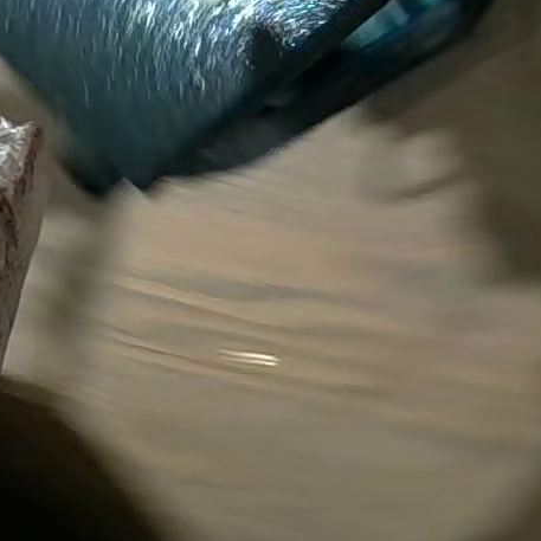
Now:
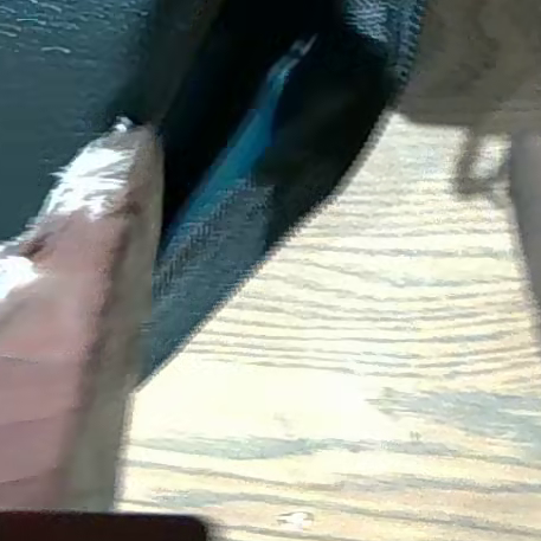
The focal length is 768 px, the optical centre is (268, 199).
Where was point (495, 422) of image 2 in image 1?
[408, 302]
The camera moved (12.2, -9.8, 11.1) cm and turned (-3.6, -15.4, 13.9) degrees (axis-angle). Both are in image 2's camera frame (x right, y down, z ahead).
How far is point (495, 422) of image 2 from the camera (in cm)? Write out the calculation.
Same point in image 1: (408, 302)
Lens distortion: small
Corrected for the turn = (408, 302) rotated by (3.6, 15.4, -13.9) degrees = (652, 194)
Parallax in y = 194 - 422 = -228 px
Pixels from centre = 194 - 199 = -5 px
Depth = (focal length * move down - pixels from centre * move ahead) / parallax = (768 * (-9.8) - (-5) * 11.1) / (-228) = (-7526.4 - (-55.5)) / (-228) = -7470.9 / (-228) = 32.8 cm
